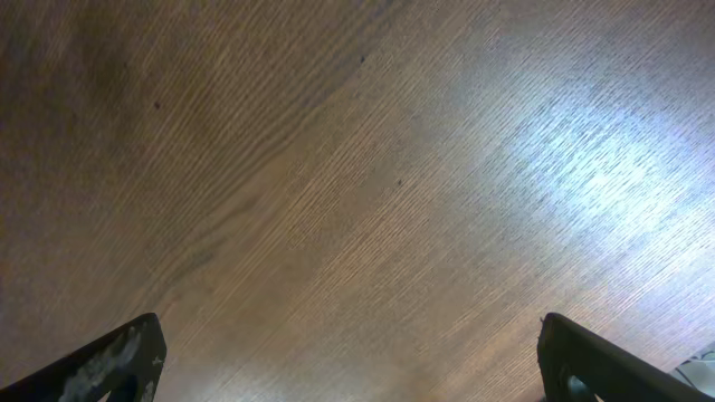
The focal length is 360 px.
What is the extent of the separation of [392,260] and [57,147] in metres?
0.228

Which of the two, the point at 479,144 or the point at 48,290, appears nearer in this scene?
the point at 479,144

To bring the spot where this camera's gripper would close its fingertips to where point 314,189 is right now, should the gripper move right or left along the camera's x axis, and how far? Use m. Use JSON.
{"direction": "left", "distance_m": 0.026}

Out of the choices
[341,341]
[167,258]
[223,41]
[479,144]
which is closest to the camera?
[223,41]

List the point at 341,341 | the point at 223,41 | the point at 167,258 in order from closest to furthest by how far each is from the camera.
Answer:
the point at 223,41 → the point at 167,258 → the point at 341,341

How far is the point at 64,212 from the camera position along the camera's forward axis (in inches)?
9.37

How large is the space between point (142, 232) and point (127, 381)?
19.1 cm

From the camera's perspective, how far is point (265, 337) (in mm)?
285

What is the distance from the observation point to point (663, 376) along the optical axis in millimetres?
64

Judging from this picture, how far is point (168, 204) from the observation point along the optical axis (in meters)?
0.239

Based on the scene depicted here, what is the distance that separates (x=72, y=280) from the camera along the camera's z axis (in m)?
0.258

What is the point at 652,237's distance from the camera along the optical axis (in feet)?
0.871

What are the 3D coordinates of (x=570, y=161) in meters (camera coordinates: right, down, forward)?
(0.144, -0.026, 0.240)

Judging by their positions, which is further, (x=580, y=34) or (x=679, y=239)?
(x=679, y=239)

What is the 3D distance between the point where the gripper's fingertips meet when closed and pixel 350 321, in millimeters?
197

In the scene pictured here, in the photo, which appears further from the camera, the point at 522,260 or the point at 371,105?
the point at 522,260

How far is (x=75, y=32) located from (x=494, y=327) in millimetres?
344

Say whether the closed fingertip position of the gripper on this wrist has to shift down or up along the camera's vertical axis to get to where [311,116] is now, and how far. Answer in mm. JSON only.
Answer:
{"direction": "up", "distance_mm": 86}

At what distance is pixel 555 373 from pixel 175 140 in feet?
0.734

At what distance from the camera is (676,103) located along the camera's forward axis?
22.8 centimetres

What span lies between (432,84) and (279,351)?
231 millimetres

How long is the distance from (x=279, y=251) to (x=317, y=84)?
0.385 ft

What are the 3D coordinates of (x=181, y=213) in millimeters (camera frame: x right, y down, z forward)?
(-116, 9, 242)

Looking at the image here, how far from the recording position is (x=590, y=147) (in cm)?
23.7

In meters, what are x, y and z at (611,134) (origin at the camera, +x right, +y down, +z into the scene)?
(0.168, -0.043, 0.234)

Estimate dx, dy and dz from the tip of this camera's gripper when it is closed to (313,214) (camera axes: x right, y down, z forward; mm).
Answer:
(-28, -25, 152)

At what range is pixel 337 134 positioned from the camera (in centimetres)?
22.6
